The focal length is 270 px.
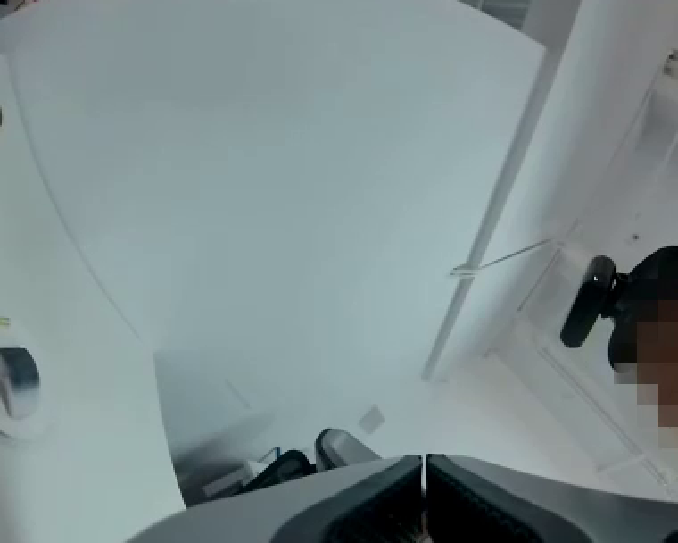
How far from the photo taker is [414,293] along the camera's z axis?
4.289ft

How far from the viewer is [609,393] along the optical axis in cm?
139.3

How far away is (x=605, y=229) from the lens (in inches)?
55.19

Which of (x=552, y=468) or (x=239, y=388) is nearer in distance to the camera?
(x=239, y=388)

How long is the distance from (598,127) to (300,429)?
8.544ft

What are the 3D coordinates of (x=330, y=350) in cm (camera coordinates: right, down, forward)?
(-4.8, 37.0, 125.8)

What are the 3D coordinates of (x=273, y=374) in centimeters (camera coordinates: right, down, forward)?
(-30.0, 43.5, 115.9)

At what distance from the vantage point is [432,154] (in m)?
0.843

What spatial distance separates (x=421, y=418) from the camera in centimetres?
202.2

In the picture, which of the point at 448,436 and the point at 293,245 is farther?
the point at 448,436

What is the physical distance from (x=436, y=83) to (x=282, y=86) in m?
0.425

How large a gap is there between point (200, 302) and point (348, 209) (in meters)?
0.514

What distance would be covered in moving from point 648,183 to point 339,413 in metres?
2.846

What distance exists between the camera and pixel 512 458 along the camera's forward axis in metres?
1.669

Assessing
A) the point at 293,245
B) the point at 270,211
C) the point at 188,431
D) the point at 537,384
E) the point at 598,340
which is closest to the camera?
the point at 270,211

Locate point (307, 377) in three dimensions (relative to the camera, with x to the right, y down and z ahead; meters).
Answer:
(-0.172, 0.517, 1.305)

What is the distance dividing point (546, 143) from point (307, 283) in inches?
46.93

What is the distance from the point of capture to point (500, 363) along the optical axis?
2.395 meters

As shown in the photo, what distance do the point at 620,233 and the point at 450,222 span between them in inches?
62.65

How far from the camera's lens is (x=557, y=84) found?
74.8cm

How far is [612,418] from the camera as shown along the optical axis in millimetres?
1328

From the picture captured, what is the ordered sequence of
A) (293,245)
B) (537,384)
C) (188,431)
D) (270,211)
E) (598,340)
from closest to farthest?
1. (270,211)
2. (293,245)
3. (188,431)
4. (598,340)
5. (537,384)

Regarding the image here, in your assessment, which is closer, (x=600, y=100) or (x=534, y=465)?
(x=600, y=100)
